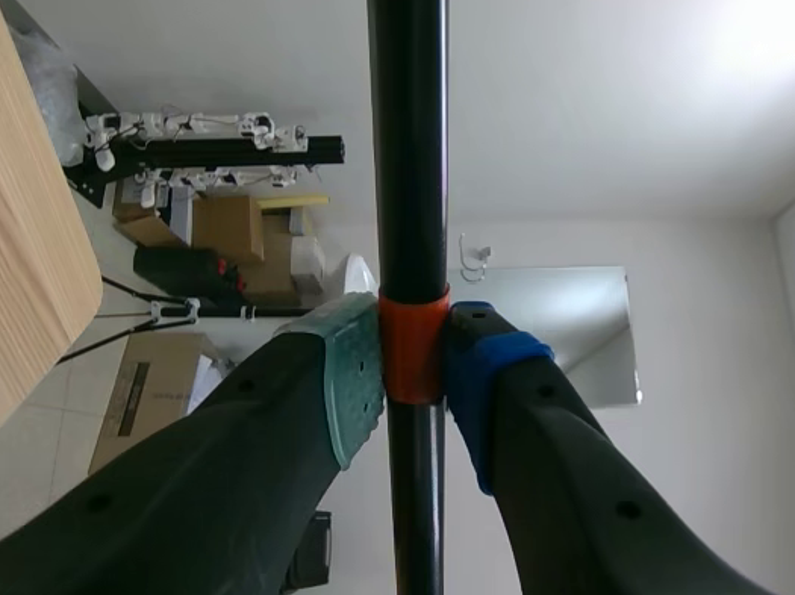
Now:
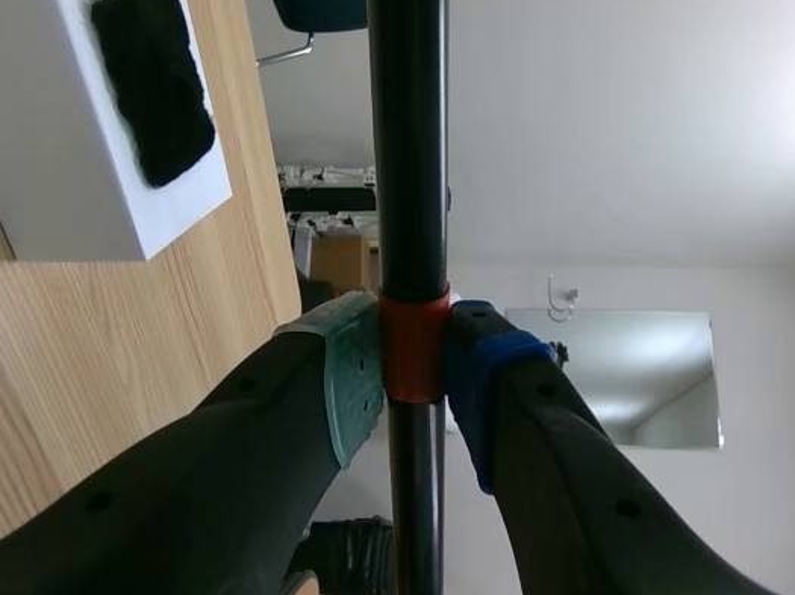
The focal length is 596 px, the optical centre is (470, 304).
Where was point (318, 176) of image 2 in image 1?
[185, 125]
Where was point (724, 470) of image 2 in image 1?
[644, 423]
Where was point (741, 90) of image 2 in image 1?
[653, 24]
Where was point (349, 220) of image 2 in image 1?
[230, 177]
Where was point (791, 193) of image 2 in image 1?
[703, 139]
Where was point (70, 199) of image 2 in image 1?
out of view
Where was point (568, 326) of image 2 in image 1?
[482, 286]
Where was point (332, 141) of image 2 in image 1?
[200, 84]
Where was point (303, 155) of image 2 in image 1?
[161, 99]
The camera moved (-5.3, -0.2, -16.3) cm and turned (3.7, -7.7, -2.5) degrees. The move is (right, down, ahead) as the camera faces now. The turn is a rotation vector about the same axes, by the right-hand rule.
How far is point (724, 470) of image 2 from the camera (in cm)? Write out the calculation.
In image 1: (644, 423)
Lens distortion: small
Without the rotation = (644, 423) rotated by (-3.7, 7.7, 2.5) degrees = (732, 481)
Shift in y = 481 - 470 = 11 px
Pixels from centre = 481 - 304 = 177 px
Depth = (focal length × move down - pixels from centre × move ahead) / shift = (596 × (-0.2) - 177 × (-16.3)) / 11 = (-119.2 - (-2885.1)) / 11 = 2765.9 / 11 = 251.4 cm
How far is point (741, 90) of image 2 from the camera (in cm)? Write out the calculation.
In image 1: (653, 24)
Lens distortion: small
Without the rotation = (653, 24) rotated by (-3.7, 7.7, 2.5) degrees = (750, 66)
Shift in y = 66 - 90 = -24 px
Pixels from centre = 66 - 304 = -238 px
Depth = (focal length × move down - pixels from centre × move ahead) / shift = (596 × (-0.2) - (-238) × (-16.3)) / (-24) = (-119.2 - 3879.4) / (-24) = -3998.6 / (-24) = 166.6 cm
